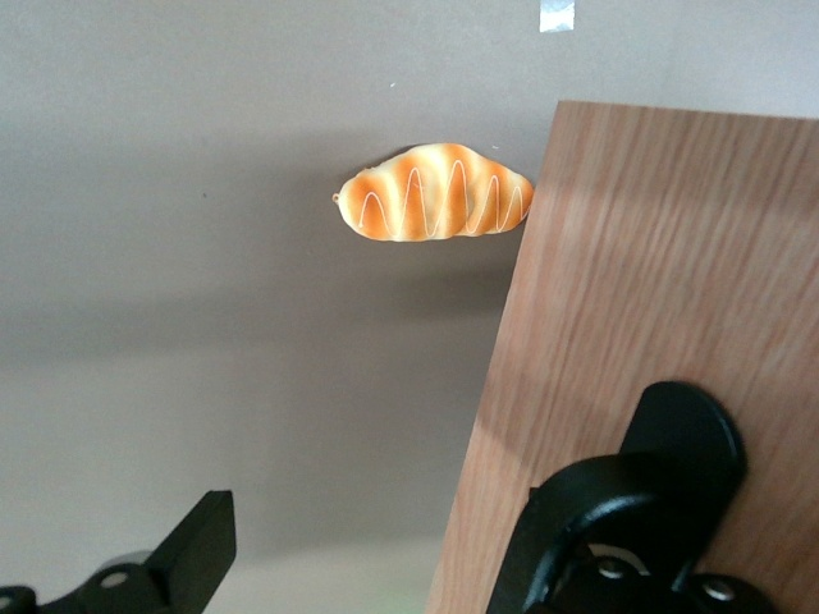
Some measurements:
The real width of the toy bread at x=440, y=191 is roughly 5.9 centimeters.
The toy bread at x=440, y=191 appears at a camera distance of 30.9 centimeters.
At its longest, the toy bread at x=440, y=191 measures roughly 13.3 centimeters.
